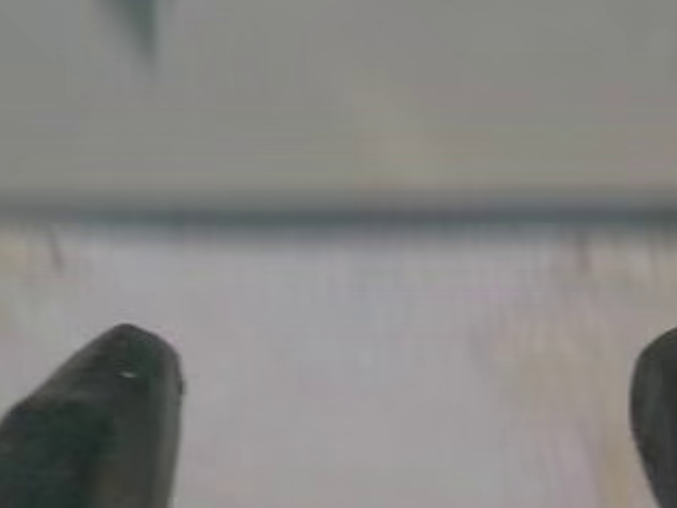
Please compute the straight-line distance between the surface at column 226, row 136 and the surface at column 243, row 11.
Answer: 3.4 cm or so.
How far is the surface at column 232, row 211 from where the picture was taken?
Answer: 24.7 cm.
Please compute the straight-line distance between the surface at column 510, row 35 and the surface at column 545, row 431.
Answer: I'd say 10.2 cm.
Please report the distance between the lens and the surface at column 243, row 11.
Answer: Estimated at 21.9 cm.
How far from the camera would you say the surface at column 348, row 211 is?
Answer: Looks like 22.9 cm.
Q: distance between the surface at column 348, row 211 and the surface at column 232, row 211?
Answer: Roughly 3.7 cm in a straight line.
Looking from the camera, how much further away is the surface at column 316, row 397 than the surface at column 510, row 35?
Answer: It's 7.2 cm deeper.
